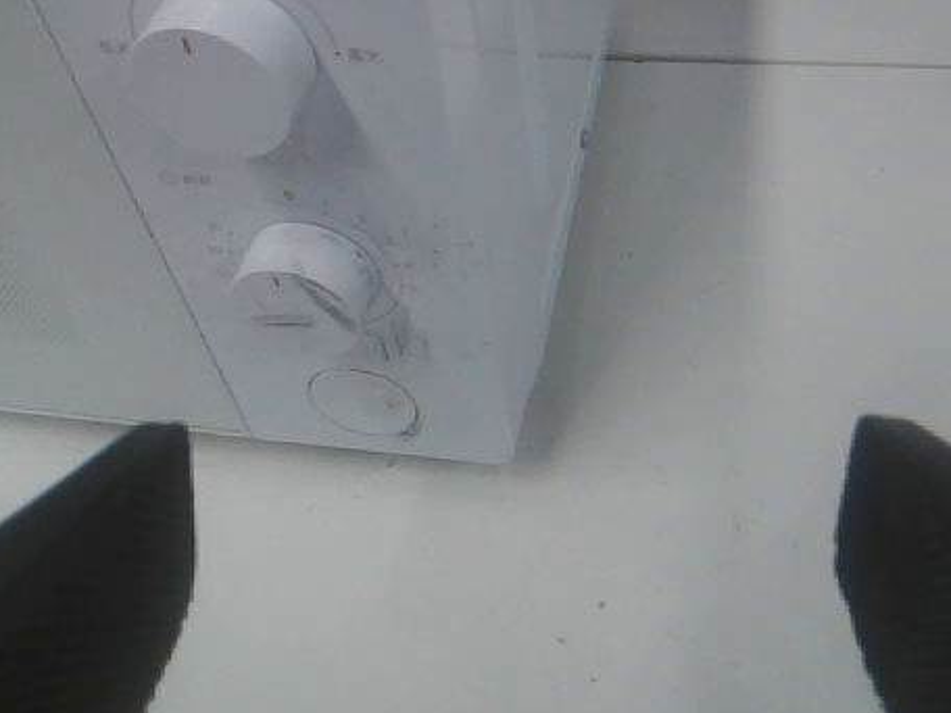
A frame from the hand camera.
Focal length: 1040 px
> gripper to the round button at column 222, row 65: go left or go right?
Left.
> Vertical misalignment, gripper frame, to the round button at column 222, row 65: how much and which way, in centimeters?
2.5 centimetres up.
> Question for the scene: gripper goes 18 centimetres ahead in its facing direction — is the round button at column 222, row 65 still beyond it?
No.
